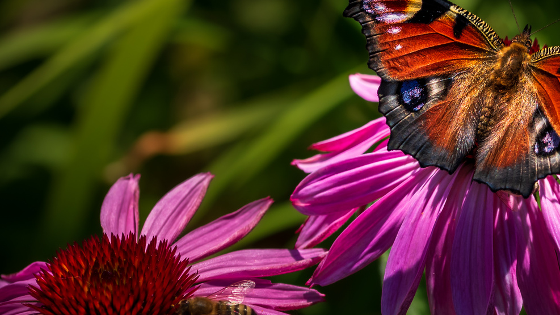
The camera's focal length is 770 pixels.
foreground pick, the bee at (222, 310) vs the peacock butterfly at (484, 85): bee
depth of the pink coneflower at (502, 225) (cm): 13.4
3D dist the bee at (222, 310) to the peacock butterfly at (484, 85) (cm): 6.5
